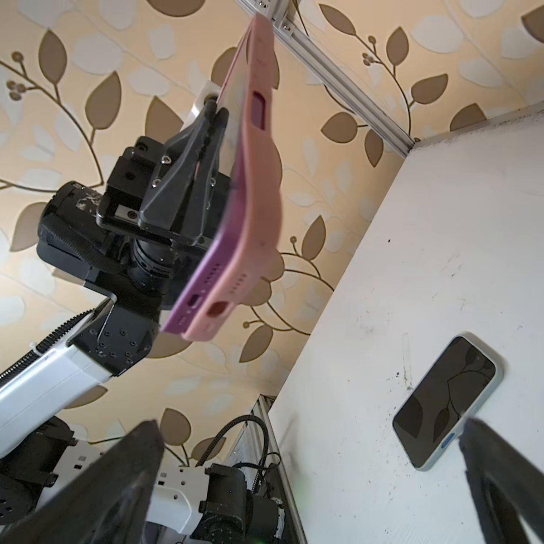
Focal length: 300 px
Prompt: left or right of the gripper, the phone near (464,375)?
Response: right

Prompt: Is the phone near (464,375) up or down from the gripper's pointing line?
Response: down

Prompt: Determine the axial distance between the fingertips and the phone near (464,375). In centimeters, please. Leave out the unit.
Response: 20.3

